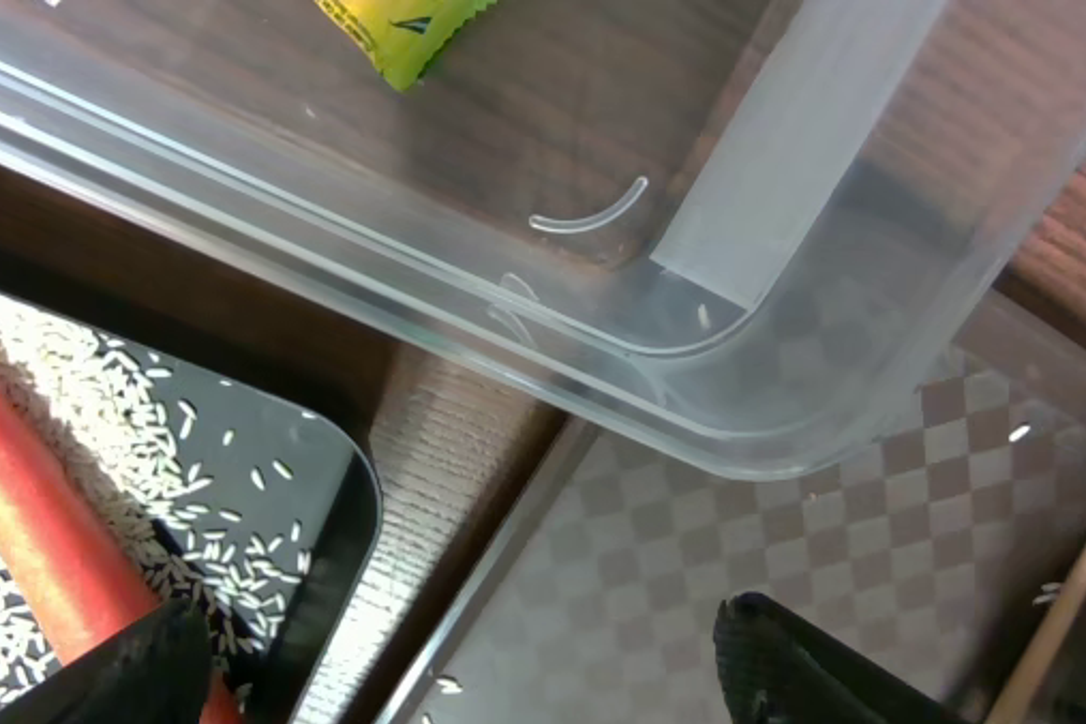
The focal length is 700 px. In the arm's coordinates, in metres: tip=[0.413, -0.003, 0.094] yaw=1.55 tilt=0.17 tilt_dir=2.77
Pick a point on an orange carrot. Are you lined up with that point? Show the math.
Orange carrot: pixel (20, 515)
Going straight down, the gripper lands at: (441, 401)
Error right in the picture ≈ -0.108 m
Error up in the picture ≈ -0.023 m
Picture right, in the arm's axes = (cos(yaw), sin(yaw)) = (cos(1.55), sin(1.55)) = (0.021, 1.000)
Picture up, in the arm's axes = (-sin(yaw), cos(yaw)) = (-1.000, 0.021)
Move = error right × picture right + error up × picture up = -0.108 × (0.021, 1.000) + (-0.023) × (-1.000, 0.021) = (0.021, -0.108) m
Target = tip + move = (0.413, -0.003) + (0.021, -0.108) = (0.434, -0.111) m
Distance to move = √(0.021² + (-0.108)²) = 0.110 m
Lined up (within 0.02 m)? 0.110 ≥ 0.02, so no
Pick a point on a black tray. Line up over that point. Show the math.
Black tray: pixel (345, 515)
Going straight down, the gripper lands at: (441, 401)
Error right in the picture ≈ -0.027 m
Error up in the picture ≈ -0.034 m
Picture right, in the arm's axes = (cos(yaw), sin(yaw)) = (cos(1.55), sin(1.55)) = (0.021, 1.000)
Picture up, in the arm's axes = (-sin(yaw), cos(yaw)) = (-1.000, 0.021)
Move = error right × picture right + error up × picture up = -0.027 × (0.021, 1.000) + (-0.034) × (-1.000, 0.021) = (0.033, -0.028) m
Target = tip + move = (0.413, -0.003) + (0.033, -0.028) = (0.446, -0.031) m
Distance to move = √(0.033² + (-0.028)²) = 0.043 m
Lined up before the move (within 0.02 m)? 0.043 ≥ 0.02, so no
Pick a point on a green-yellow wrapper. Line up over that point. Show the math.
Green-yellow wrapper: pixel (397, 33)
Going straight down, the gripper lands at: (441, 401)
Error right in the picture ≈ -0.011 m
Error up in the picture ≈ 0.089 m
Picture right, in the arm's axes = (cos(yaw), sin(yaw)) = (cos(1.55), sin(1.55)) = (0.021, 1.000)
Picture up, in the arm's axes = (-sin(yaw), cos(yaw)) = (-1.000, 0.021)
Move = error right × picture right + error up × picture up = -0.011 × (0.021, 1.000) + 0.089 × (-1.000, 0.021) = (-0.089, -0.009) m
Target = tip + move = (0.413, -0.003) + (-0.089, -0.009) = (0.324, -0.012) m
Distance to move = √((-0.089)² + (-0.009)²) = 0.089 m
Lined up before the move (within 0.02 m)? 0.089 ≥ 0.02, so no
